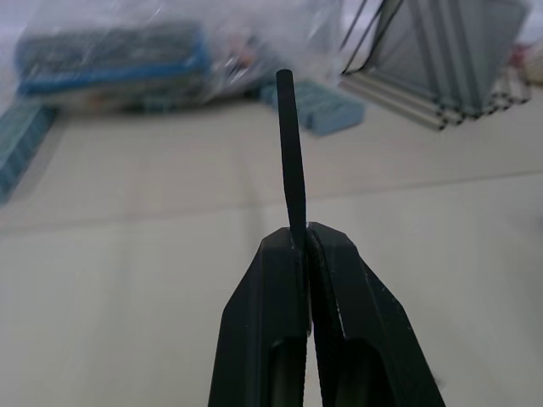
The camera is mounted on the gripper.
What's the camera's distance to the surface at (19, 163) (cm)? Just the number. 25.4
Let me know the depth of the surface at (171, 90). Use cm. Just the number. 29.7
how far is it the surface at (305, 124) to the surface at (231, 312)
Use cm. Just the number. 27.9
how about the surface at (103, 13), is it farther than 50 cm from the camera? Nope
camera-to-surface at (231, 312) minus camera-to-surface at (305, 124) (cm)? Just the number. -25.9
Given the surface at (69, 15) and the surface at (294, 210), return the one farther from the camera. surface at (69, 15)
